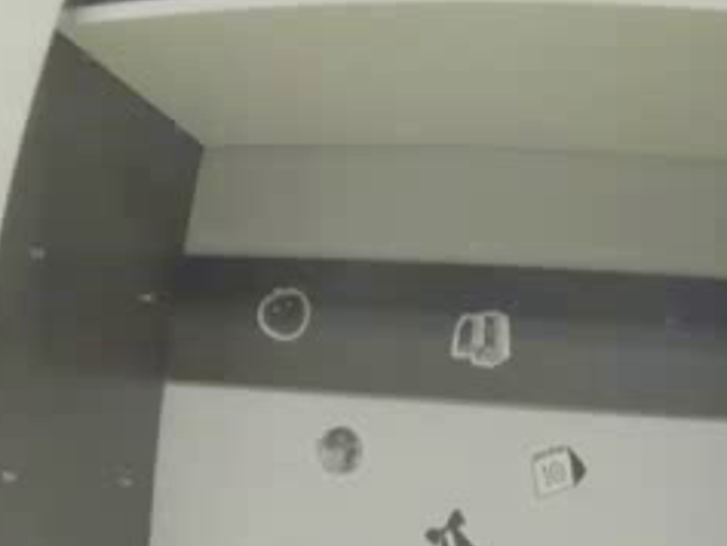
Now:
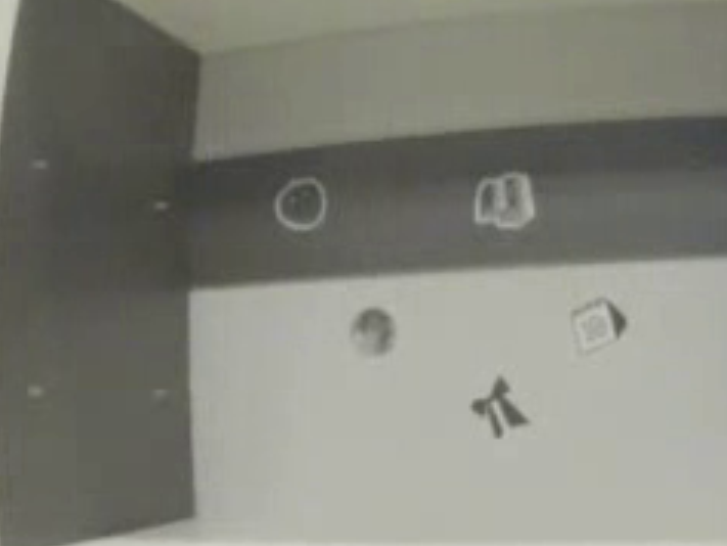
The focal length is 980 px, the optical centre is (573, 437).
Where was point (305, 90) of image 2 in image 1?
[303, 198]
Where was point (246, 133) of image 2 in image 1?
[240, 233]
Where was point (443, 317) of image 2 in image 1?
[408, 444]
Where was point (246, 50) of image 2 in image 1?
[250, 148]
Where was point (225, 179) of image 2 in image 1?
[213, 277]
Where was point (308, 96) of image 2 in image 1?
[305, 205]
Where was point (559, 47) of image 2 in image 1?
[556, 185]
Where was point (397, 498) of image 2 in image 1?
out of view
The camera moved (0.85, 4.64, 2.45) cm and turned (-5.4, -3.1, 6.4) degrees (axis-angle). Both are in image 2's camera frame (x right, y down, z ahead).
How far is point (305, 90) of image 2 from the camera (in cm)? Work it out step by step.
Same point in image 1: (303, 198)
Lens distortion: too large to triangulate
Estimated depth ≈ 72.8 cm
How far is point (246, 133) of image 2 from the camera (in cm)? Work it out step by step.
Same point in image 1: (240, 233)
Lens distortion: too large to triangulate
Estimated depth ≈ 73.6 cm
